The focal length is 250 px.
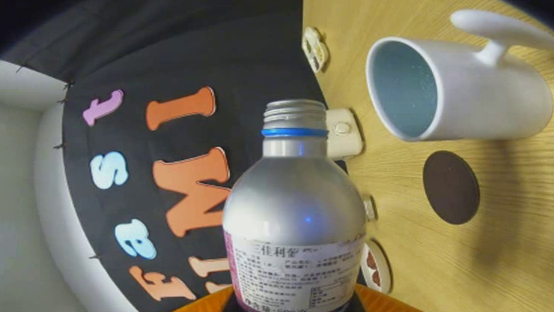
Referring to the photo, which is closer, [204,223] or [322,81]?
[322,81]

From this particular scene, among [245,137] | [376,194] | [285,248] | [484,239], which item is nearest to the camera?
[285,248]

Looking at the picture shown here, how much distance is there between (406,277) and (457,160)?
0.310m

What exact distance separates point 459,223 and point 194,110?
2.966 feet

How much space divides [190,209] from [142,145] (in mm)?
365

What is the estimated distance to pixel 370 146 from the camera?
1.438ft

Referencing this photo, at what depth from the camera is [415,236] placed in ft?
1.044

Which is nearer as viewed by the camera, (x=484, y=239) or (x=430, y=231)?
(x=484, y=239)

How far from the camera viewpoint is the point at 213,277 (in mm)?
899

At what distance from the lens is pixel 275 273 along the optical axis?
84 mm

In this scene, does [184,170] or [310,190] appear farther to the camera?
[184,170]

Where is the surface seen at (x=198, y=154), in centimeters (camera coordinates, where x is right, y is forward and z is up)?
(-29.6, 89.5, 1.3)

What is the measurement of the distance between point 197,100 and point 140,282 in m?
0.997

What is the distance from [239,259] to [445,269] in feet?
0.989

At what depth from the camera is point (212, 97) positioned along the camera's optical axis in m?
0.891

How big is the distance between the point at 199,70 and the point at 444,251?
3.237ft

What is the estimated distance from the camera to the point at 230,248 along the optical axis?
0.317ft

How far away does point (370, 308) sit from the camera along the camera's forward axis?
0.090 meters

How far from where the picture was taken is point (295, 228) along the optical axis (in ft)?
0.270

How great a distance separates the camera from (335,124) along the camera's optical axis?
48.8 centimetres

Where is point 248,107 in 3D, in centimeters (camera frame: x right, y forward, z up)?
(-10.3, 89.2, 20.8)

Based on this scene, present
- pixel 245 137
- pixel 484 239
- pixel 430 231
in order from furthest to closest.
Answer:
pixel 245 137
pixel 430 231
pixel 484 239

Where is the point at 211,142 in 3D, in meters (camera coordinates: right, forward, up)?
(-0.243, 0.895, 0.062)
